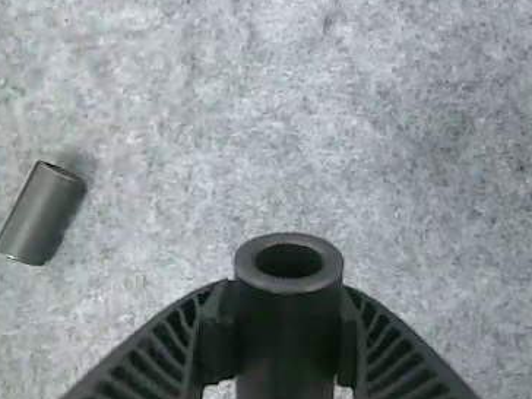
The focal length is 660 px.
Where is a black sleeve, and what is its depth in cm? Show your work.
Location: (284, 358)
Endpoints: (235, 336), (340, 345)
Apparent size = √((340 − 235)² + (345 − 336)²) = 105 px
Actual size ≈ 2.0 cm
Depth = focal length × actual size / apparent size = 660 × 2.0 / 105 = 12.6 cm
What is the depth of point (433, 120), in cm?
21.4
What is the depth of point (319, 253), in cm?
12.6
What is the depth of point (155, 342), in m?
0.109
